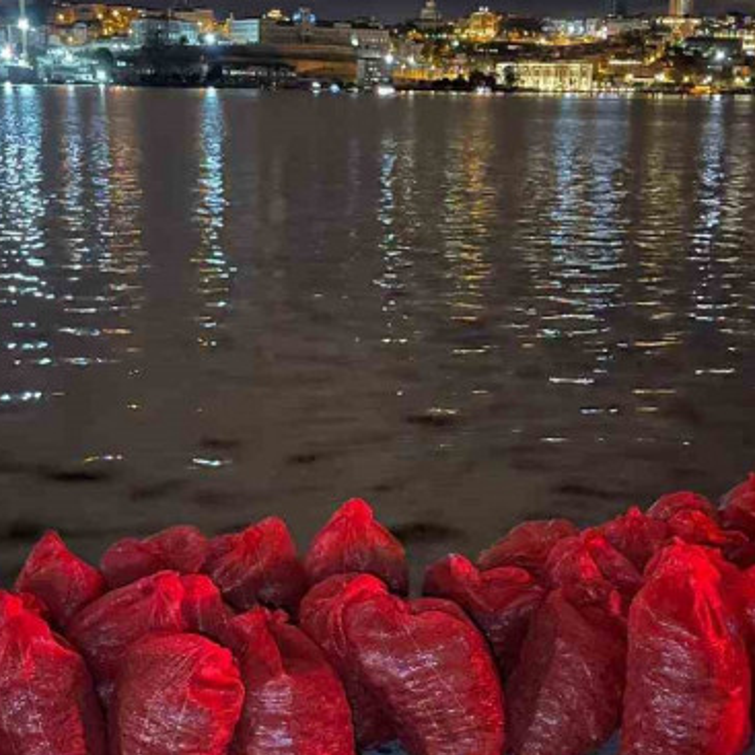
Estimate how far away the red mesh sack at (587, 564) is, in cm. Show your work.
Edge pixels: (548, 553), (641, 572)
True size: about 30.4 cm
Size in pixels = sqrt((641 - 548)^2 + (572 - 553)^2) = 95 px
Focal length: about 1250 px
Distance from the camera = focal length * true size / size in pixels = 1250 * 30.4 / 95 = 400.0 cm
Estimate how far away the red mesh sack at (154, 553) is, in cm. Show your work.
Edge pixels: (98, 565), (210, 544)
True size: about 37.8 cm
Size in pixels = sqrt((210 - 98)^2 + (565 - 544)^2) = 114 px
Distance from the camera = focal length * true size / size in pixels = 1250 * 37.8 / 114 = 414.5 cm
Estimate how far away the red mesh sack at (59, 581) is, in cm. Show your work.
Edge pixels: (34, 543), (96, 599)
True size: about 25.8 cm
Size in pixels = sqrt((96 - 34)^2 + (599 - 543)^2) = 84 px
Distance from the camera = focal length * true size / size in pixels = 1250 * 25.8 / 84 = 383.9 cm
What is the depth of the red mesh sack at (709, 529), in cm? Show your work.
Edge pixels: (664, 519), (745, 542)
True size: about 29.1 cm
Size in pixels = sqrt((745 - 664)^2 + (542 - 519)^2) = 84 px
Distance from the camera = focal length * true size / size in pixels = 1250 * 29.1 / 84 = 433.0 cm
